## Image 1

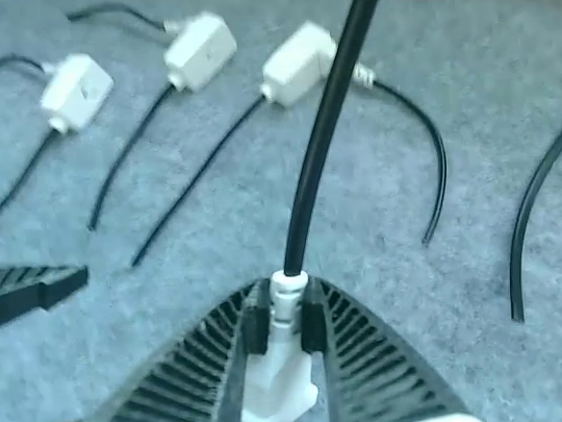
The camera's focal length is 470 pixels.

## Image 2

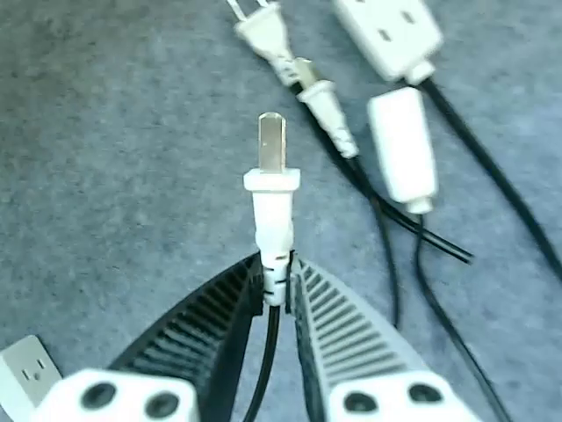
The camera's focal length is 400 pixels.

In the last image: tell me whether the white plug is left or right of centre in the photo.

right

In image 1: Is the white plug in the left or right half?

left

